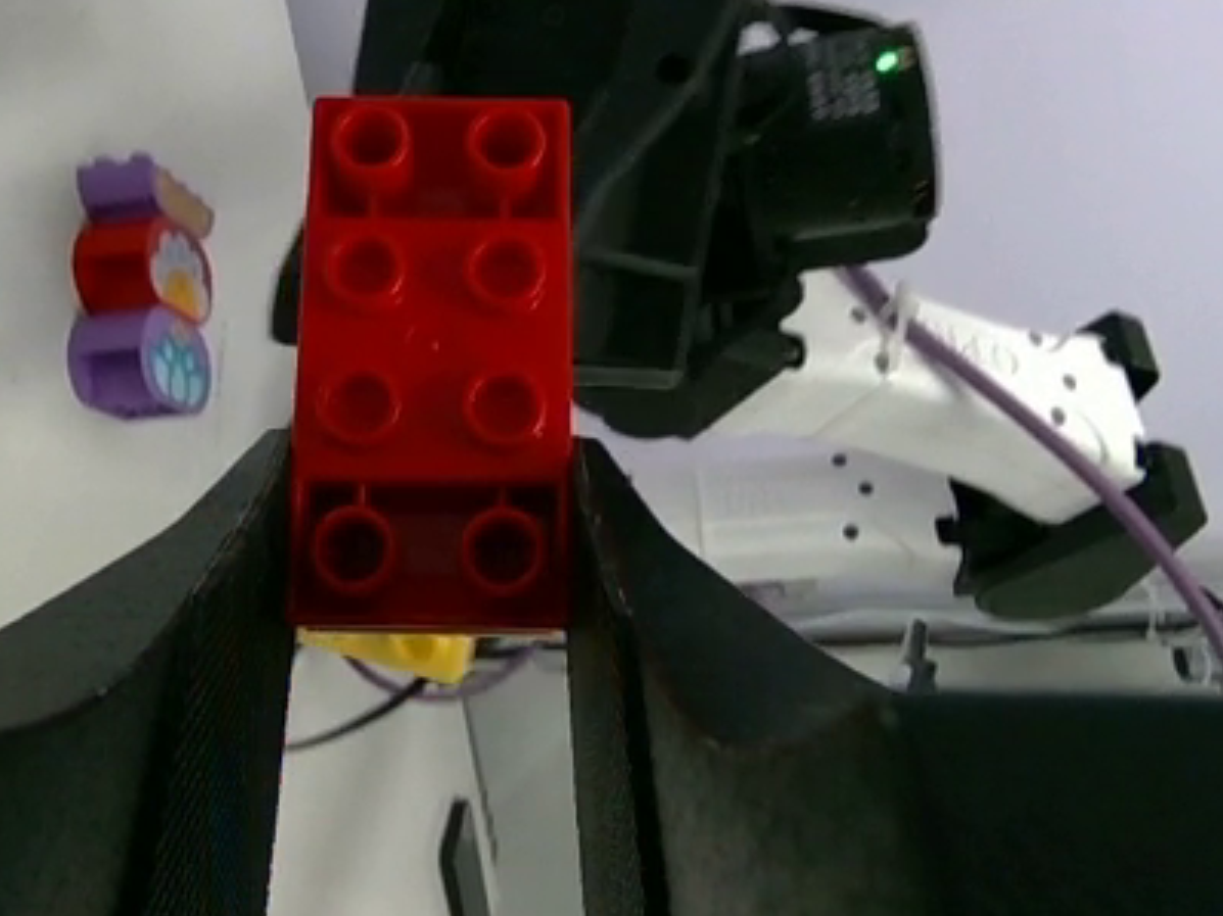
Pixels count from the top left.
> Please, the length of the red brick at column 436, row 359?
61 mm
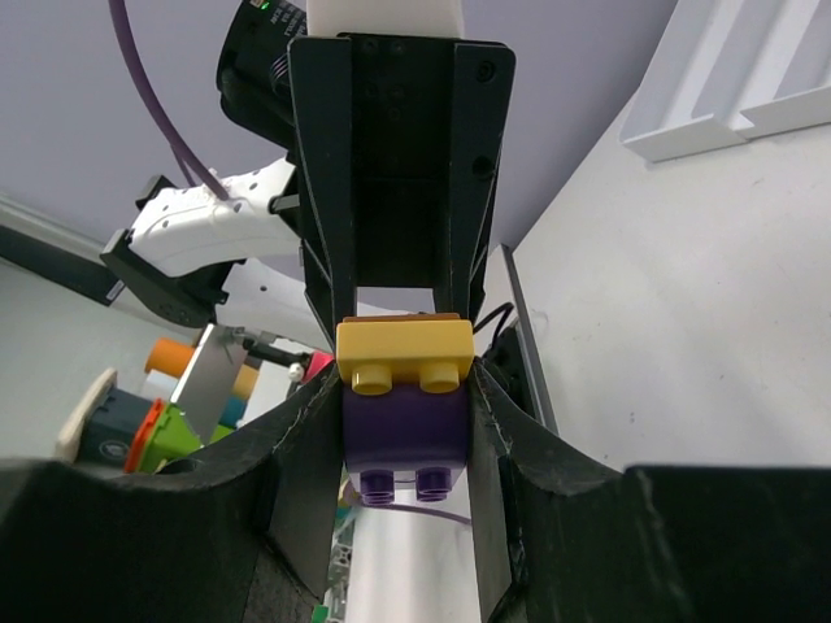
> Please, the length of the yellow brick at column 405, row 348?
31 mm
